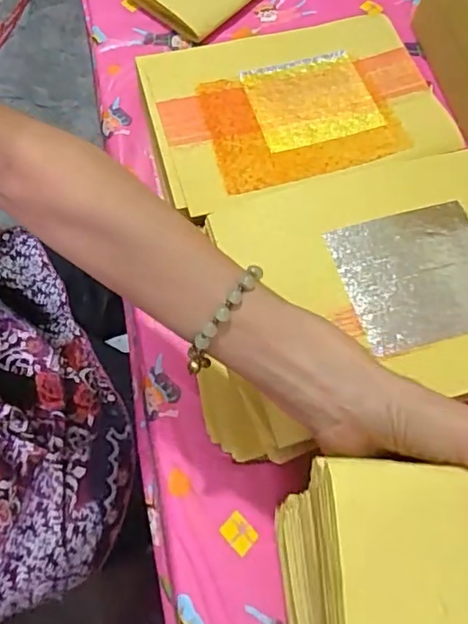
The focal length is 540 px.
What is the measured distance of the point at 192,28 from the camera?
19.89 inches

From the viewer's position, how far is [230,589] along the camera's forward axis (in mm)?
400

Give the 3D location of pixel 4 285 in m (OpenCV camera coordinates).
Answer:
(-0.243, -0.033, 0.555)

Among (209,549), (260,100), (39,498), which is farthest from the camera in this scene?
(39,498)

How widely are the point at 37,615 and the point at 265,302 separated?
112.6cm

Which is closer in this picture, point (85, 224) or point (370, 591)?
point (370, 591)

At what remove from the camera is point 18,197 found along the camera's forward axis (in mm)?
294

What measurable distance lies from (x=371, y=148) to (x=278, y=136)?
76 millimetres

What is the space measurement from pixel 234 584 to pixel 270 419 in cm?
10.5

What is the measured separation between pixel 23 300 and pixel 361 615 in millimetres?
432

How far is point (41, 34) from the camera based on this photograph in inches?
55.57

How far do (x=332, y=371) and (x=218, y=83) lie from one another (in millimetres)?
283

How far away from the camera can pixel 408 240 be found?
0.40 meters

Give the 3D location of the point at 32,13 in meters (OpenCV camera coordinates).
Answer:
(-0.605, -0.896, 1.403)

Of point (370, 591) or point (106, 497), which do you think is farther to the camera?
point (106, 497)

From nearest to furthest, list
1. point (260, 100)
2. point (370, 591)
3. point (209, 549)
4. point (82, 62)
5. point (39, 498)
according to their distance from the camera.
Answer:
1. point (370, 591)
2. point (209, 549)
3. point (260, 100)
4. point (39, 498)
5. point (82, 62)

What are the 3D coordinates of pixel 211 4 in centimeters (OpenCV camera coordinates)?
(-2.3, -32.6, 51.2)

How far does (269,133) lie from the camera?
0.44m

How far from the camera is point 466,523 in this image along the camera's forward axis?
27.1 centimetres

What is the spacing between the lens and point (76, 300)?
62.9cm

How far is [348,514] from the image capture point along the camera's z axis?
26.5 centimetres

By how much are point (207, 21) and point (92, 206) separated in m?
0.34
